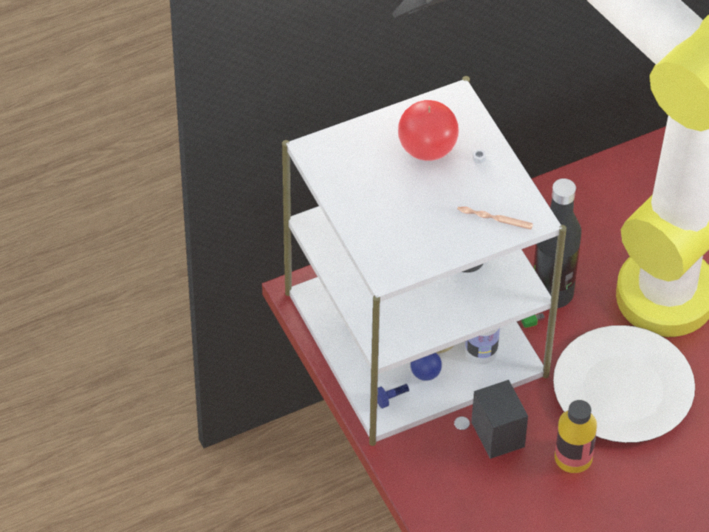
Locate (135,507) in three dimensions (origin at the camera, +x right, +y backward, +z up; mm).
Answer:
(-356, -4481, -392)

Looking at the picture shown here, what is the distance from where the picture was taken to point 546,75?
4.202m

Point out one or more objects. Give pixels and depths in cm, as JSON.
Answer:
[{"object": "coin", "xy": [461, 423], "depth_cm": 369.0}, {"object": "box", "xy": [499, 419], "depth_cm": 360.6}]

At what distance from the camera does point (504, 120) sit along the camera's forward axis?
13.908 feet

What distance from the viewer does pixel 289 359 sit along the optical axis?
14.652 ft

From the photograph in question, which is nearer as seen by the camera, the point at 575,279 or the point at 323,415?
the point at 575,279

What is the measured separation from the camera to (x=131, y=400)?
181.34 inches

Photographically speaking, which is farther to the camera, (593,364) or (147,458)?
(147,458)

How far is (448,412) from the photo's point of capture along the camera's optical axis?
3.701 m

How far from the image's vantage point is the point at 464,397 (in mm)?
3703

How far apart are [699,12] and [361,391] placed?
94.8 centimetres

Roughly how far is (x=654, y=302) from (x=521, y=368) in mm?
208

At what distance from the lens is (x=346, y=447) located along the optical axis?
4.554 m

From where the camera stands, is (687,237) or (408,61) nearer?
(687,237)

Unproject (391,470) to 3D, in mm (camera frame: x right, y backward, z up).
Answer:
(49, -3647, -270)

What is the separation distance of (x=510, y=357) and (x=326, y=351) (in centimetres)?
25.0

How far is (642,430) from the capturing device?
12.052 ft

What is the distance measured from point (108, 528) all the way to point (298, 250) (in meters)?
0.584
